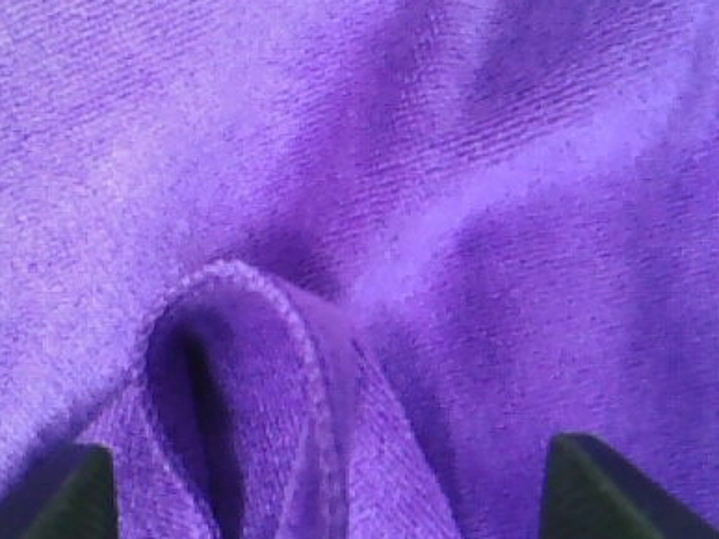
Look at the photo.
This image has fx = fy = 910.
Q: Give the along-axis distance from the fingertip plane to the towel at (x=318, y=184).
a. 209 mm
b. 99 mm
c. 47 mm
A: c
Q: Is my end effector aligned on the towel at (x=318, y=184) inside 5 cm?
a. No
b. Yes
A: b
